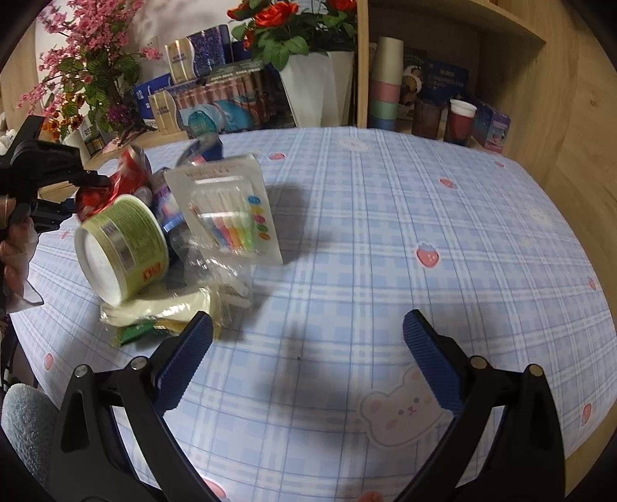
> So how much further back is the green tub seen at 123,247 than the spot at 440,370, then (meters)?
~0.065 meters
> how far between the spot at 242,245 and the spot at 481,337
Give it in meters.
~0.212 meters
> how far away is the marker pack seen at 231,209 from the camera in this shot
Give it in meters.
~0.153 meters
> Along the viewing direction, how far away is the spot at 170,139 (meters)?
~0.608 meters
